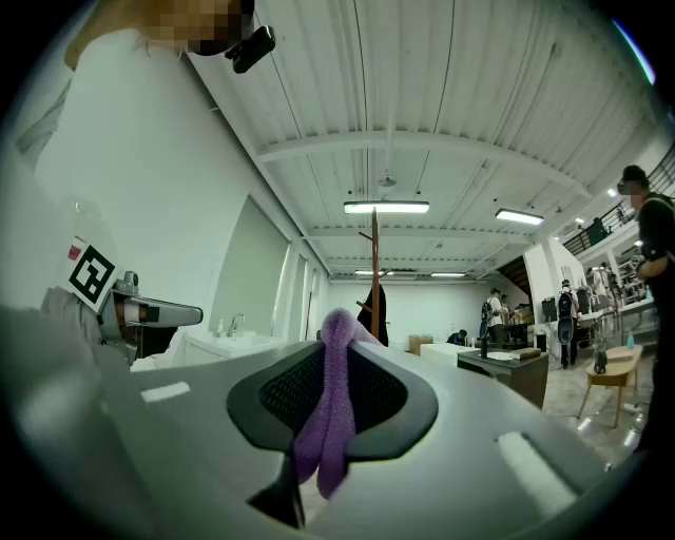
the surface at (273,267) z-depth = 8.4 feet.
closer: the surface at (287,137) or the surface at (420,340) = The surface at (287,137).
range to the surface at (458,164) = 4.9 feet.
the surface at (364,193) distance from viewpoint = 7.4 feet.
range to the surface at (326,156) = 5.6 feet.
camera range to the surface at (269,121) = 4.2 feet.
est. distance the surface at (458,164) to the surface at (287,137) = 6.7 feet.
